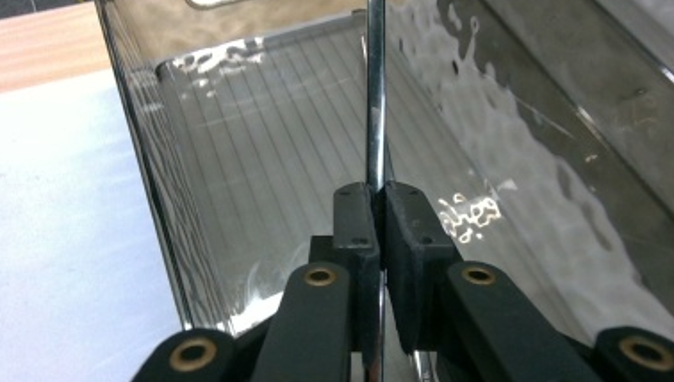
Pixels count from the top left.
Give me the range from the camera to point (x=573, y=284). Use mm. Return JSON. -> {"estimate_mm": 188}
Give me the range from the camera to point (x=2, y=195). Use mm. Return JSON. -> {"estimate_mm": 198}
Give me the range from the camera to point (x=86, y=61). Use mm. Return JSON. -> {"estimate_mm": 261}
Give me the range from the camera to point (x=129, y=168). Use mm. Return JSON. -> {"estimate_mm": 208}
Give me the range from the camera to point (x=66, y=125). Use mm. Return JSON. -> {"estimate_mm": 219}
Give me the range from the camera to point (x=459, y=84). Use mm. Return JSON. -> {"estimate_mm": 213}
